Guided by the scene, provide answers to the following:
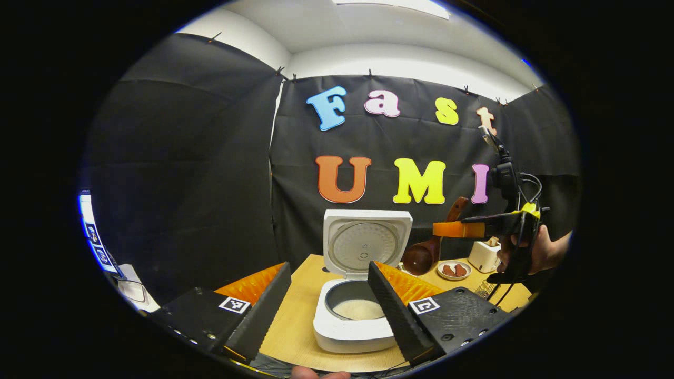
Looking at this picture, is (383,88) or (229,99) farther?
(383,88)

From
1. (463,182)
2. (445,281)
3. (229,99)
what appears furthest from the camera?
(463,182)

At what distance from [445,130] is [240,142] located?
1.185 meters

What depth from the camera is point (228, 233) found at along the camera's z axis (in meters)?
0.676

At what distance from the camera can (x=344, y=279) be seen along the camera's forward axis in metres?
0.458

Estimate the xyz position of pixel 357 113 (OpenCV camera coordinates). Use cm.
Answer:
(13.1, -54.5, 92.2)

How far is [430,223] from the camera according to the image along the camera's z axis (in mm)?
868

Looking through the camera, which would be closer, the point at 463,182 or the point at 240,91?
the point at 240,91

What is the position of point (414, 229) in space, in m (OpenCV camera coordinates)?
(0.453, 0.247, 0.883)

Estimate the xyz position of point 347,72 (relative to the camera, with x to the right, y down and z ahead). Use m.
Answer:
(0.079, -0.980, 0.920)

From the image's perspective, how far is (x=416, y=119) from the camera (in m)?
0.860

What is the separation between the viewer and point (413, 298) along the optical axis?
0.247 ft

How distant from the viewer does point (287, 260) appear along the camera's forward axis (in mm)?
988

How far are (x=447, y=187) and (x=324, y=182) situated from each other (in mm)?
744

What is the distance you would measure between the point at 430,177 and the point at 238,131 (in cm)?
109.3

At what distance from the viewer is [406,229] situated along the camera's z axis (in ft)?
1.292

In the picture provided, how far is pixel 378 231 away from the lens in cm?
40.7

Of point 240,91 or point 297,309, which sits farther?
point 240,91

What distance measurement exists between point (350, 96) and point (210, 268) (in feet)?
4.432

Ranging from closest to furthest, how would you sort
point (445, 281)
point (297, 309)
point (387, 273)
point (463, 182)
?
point (387, 273) < point (297, 309) < point (445, 281) < point (463, 182)

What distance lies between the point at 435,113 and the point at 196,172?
1.345 m

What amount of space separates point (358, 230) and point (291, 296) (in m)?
0.364

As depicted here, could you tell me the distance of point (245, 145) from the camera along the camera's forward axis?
756 millimetres
